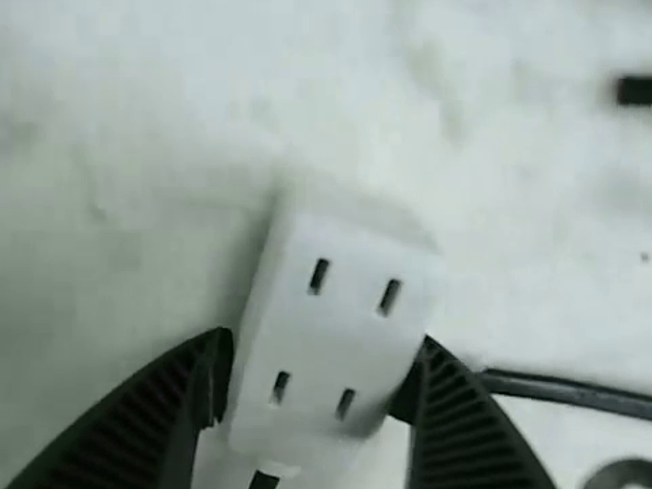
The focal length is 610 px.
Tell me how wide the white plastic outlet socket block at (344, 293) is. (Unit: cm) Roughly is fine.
3 cm
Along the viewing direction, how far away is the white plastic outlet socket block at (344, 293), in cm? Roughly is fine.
11 cm
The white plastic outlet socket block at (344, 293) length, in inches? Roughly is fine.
2 in
